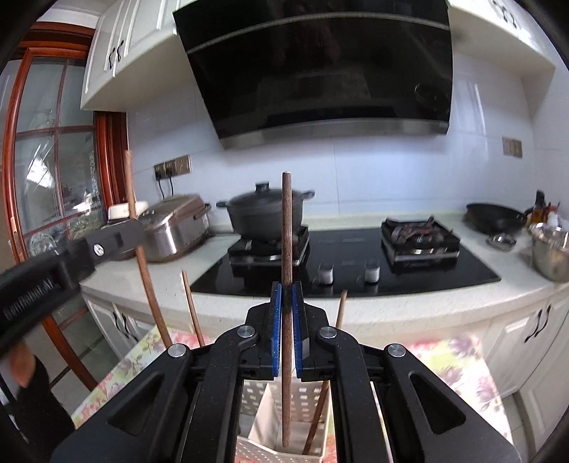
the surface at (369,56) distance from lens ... 47.6 cm
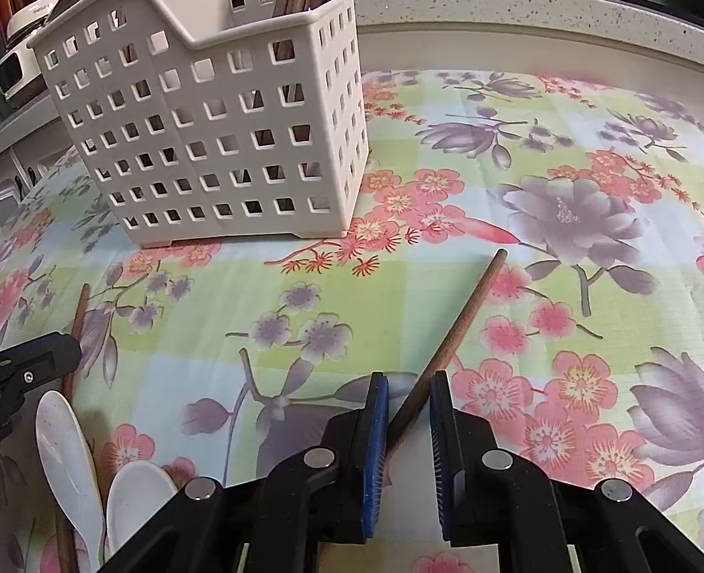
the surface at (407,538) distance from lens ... 9.9 cm
